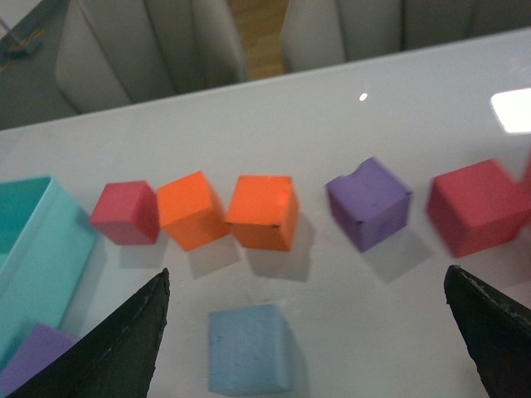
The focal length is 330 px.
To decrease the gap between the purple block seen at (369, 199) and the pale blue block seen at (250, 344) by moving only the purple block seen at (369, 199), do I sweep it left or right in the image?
left
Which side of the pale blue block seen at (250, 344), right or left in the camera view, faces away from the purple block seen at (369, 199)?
left
